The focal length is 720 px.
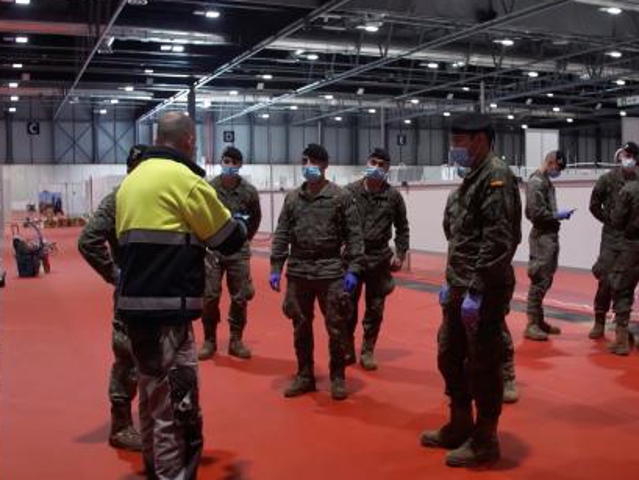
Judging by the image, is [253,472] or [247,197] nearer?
[253,472]

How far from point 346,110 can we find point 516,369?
24.6 meters

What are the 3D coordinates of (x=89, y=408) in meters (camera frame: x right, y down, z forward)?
(-1.55, 1.14, 4.97)

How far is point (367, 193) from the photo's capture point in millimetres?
6245

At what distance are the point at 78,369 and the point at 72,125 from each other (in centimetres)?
3006

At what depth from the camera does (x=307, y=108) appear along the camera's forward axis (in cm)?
3205

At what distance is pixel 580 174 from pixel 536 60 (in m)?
9.29

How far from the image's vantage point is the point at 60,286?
37.7 feet

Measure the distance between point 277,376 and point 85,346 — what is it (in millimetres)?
2315

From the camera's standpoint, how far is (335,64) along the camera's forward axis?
22.0 m

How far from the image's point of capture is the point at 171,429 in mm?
3141

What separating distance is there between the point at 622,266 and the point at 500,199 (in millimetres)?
3135

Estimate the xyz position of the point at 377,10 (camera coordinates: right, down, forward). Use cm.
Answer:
(108, -430, 1349)

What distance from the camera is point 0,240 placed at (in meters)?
22.4

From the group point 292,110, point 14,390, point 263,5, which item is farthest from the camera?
point 292,110

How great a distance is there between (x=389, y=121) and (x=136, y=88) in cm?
1376

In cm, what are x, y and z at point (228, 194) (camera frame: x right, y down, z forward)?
(-78, -39, 627)

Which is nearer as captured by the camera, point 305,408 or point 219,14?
point 305,408

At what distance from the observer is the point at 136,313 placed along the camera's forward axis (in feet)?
10.3

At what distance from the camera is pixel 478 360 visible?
3656 millimetres

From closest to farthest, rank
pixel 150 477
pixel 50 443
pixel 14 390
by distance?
pixel 150 477 < pixel 50 443 < pixel 14 390

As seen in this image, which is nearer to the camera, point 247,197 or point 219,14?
point 247,197

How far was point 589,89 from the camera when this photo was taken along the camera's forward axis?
2653 centimetres
